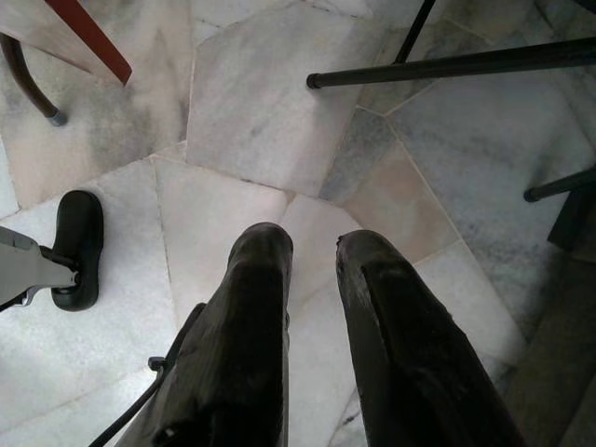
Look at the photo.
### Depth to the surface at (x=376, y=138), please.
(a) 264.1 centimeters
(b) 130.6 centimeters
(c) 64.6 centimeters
c

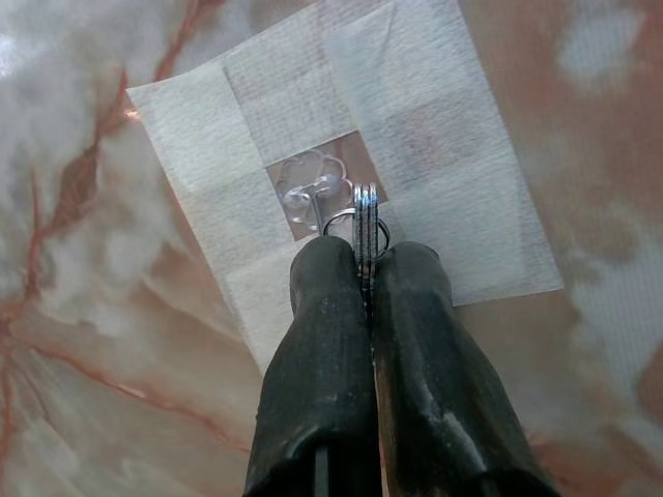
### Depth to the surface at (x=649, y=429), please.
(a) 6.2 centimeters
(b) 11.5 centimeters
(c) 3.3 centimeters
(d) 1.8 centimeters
b

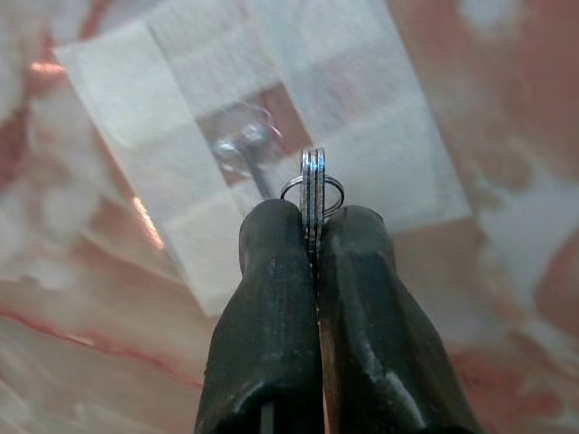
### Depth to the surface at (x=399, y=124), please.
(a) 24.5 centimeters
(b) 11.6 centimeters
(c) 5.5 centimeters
b

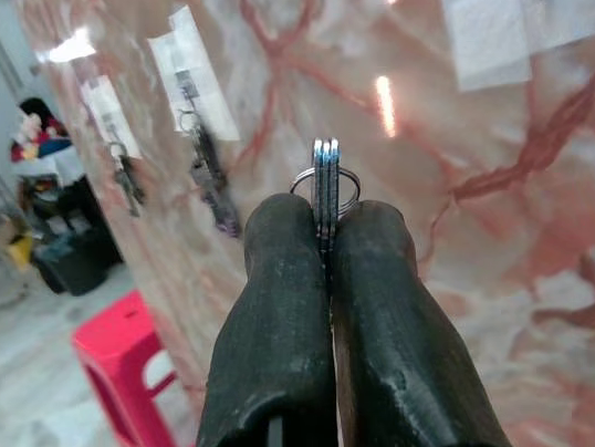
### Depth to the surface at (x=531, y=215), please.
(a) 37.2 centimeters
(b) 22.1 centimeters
b

